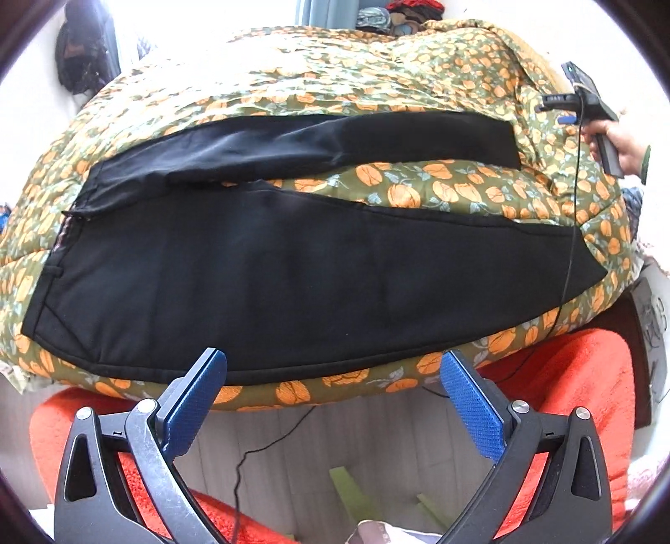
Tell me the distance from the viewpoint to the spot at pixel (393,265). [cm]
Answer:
In this image, the depth of the spot at pixel (393,265) is roughly 27 centimeters.
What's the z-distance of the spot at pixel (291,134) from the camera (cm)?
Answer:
The spot at pixel (291,134) has a depth from the camera of 35 centimeters.
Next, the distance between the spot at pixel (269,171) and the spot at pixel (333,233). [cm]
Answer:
Straight-line distance, the spot at pixel (269,171) to the spot at pixel (333,233): 12 centimeters.
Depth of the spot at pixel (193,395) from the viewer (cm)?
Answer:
The camera depth at the spot at pixel (193,395) is 8 centimeters.
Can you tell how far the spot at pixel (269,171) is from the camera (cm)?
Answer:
In this image, the depth of the spot at pixel (269,171) is roughly 30 centimeters.
